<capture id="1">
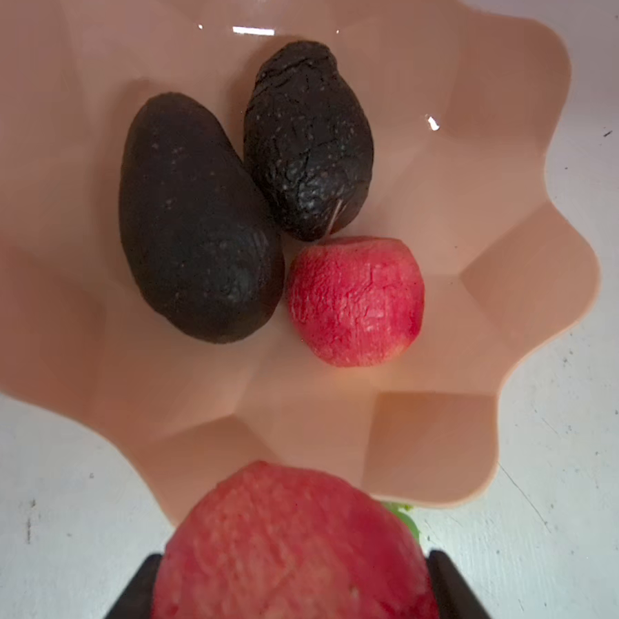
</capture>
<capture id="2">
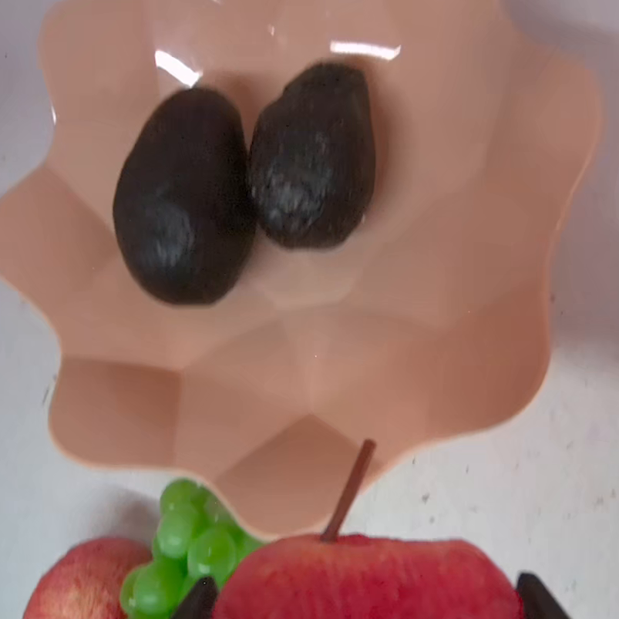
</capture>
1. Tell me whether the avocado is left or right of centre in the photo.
left
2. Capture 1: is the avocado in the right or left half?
left
